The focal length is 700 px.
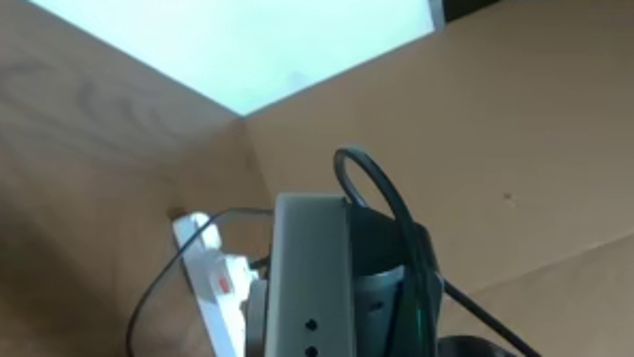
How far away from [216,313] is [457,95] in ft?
1.82

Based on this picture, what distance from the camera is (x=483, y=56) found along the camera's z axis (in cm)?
108.1

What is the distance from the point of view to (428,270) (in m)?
0.28

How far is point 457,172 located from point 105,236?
2.037 ft

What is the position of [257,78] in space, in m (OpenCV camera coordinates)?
(-0.090, -0.151, 1.051)

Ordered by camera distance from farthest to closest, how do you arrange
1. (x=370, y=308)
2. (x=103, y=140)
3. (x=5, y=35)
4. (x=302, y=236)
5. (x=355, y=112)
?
(x=355, y=112)
(x=103, y=140)
(x=5, y=35)
(x=370, y=308)
(x=302, y=236)

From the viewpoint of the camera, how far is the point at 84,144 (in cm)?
63.6

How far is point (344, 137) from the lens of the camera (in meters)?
1.15

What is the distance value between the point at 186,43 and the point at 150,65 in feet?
0.20

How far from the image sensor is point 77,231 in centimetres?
57.0

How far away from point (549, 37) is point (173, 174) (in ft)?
1.99

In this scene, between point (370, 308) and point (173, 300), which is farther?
point (173, 300)

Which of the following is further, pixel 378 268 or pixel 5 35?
pixel 5 35

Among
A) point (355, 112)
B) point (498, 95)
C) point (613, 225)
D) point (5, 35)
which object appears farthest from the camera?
point (355, 112)

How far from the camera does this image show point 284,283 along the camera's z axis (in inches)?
3.62

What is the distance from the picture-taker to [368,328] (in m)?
0.27

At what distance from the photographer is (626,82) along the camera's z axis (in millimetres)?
1013

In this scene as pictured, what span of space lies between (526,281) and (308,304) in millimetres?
1003

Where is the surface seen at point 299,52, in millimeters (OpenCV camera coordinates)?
(-25, -183, 1013)

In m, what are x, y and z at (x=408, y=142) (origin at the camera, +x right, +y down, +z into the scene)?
(0.146, -0.057, 1.107)

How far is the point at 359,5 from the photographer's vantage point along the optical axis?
92.1cm

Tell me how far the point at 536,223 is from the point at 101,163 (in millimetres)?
659
